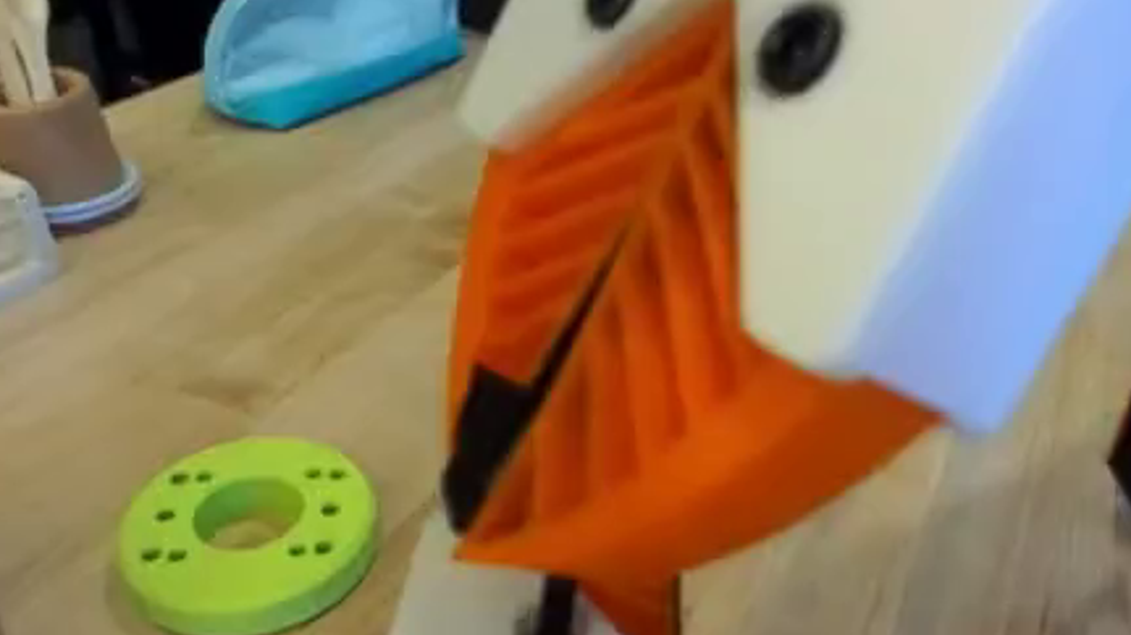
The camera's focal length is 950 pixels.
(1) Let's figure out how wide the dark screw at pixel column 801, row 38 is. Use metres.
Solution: 0.011
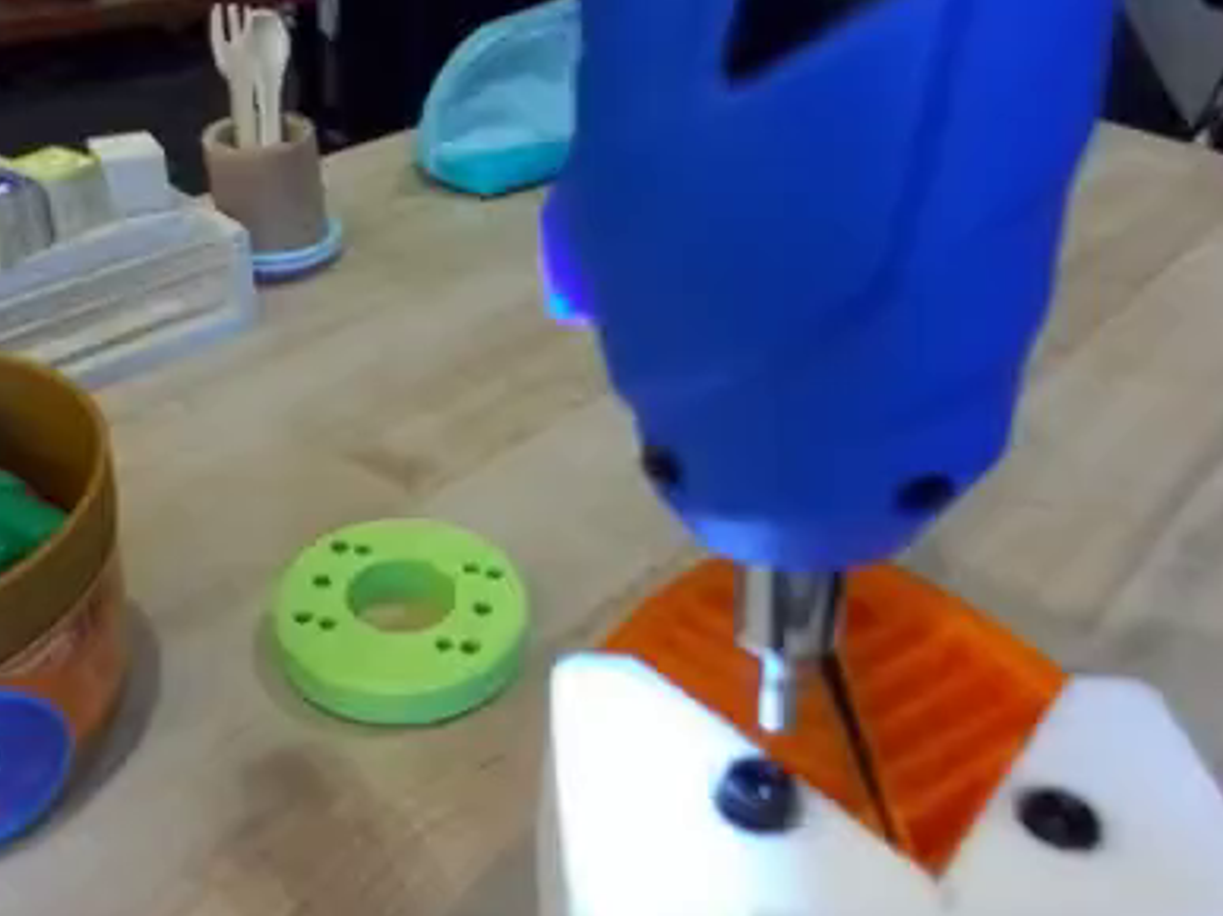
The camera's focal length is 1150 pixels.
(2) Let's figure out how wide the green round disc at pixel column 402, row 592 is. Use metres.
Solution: 0.085
